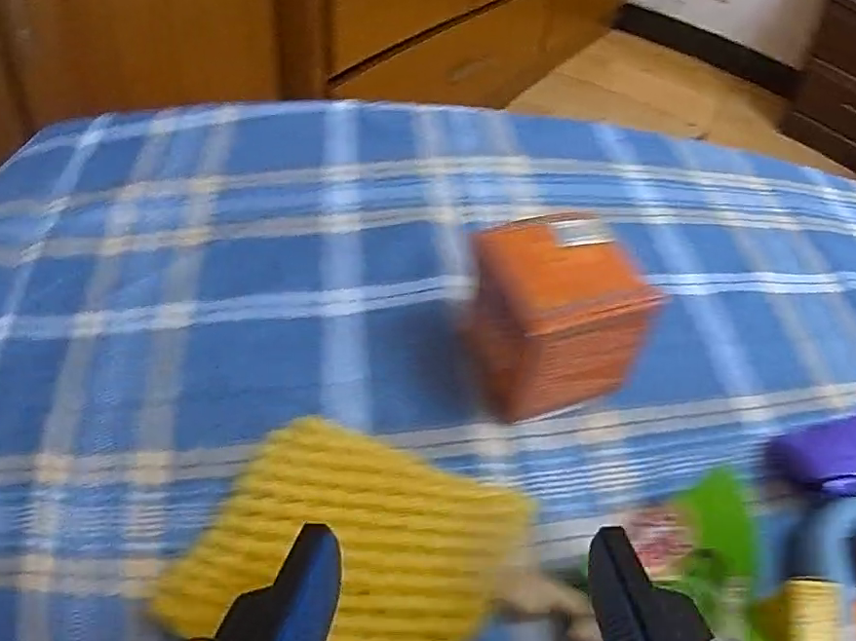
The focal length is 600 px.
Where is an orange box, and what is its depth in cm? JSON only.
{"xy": [555, 315], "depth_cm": 16.3}
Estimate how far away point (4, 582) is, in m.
0.14
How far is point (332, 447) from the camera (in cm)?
17.0
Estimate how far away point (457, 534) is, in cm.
16.0
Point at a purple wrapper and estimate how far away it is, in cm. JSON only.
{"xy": [853, 458], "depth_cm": 18.0}
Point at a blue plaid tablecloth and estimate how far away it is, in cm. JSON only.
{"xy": [90, 346], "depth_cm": 19.7}
